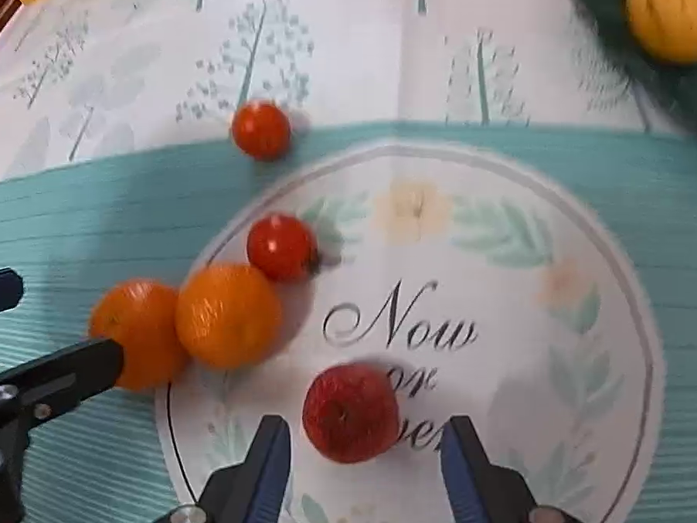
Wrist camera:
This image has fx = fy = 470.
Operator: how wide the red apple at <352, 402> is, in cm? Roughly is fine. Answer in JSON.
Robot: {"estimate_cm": 3}
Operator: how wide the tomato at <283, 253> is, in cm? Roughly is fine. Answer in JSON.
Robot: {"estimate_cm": 3}
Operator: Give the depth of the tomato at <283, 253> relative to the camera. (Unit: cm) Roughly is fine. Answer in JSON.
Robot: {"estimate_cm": 17}
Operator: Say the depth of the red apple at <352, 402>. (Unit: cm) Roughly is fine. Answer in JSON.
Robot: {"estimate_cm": 14}
